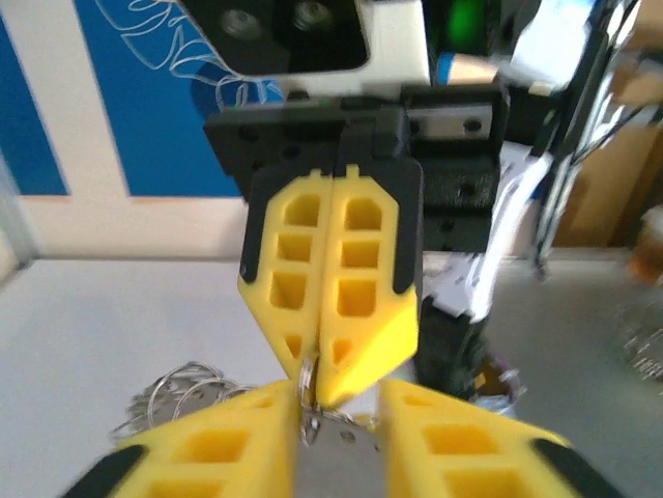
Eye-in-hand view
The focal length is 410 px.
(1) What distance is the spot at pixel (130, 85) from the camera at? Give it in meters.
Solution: 0.659 m
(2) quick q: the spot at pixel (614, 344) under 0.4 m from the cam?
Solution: no
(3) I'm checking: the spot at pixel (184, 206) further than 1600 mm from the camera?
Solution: no
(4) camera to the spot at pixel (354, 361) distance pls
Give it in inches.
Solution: 4.1 in
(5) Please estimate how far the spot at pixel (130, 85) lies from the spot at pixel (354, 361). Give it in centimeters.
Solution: 71.2 cm
